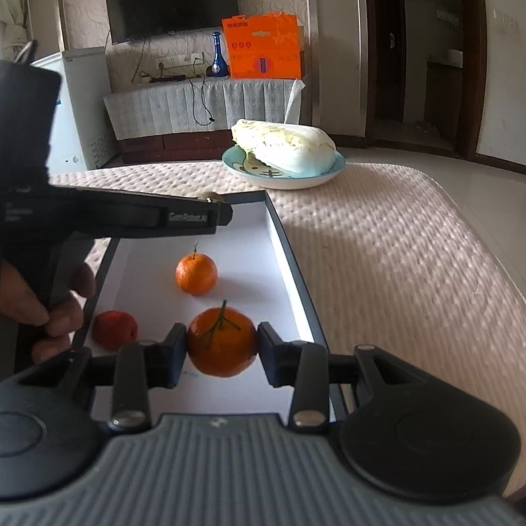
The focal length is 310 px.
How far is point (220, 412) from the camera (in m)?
0.189
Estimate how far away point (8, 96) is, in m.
0.093
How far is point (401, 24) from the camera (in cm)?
206.8
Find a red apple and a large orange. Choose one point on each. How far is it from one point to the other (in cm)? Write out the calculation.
Red apple: at (115, 328), depth ≈ 22.6 cm
Large orange: at (220, 335), depth ≈ 12.5 cm
Offset in the image plane ≈ 8.6 cm
Depth offset = 22.6 - 12.5 = 10.1 cm
Distance = √(offset in the image plane² + depth offset²) = √(8.6² + 10.1²) = 13.3 cm
